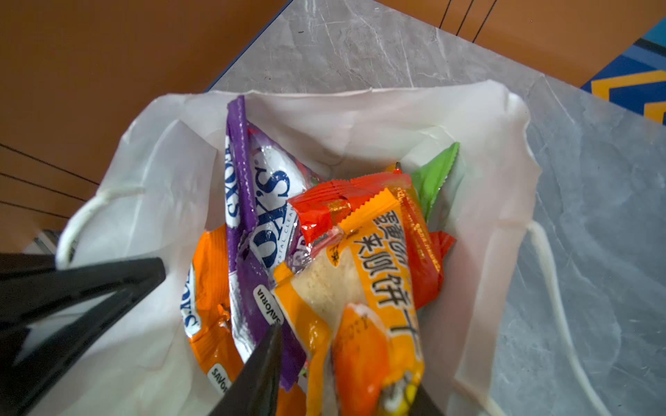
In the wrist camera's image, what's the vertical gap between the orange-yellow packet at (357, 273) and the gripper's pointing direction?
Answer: Up: 0.8 inches
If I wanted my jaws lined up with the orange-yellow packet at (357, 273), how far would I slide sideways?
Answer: Right: 0.6 inches
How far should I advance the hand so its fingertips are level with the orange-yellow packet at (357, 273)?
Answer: 0.4 inches
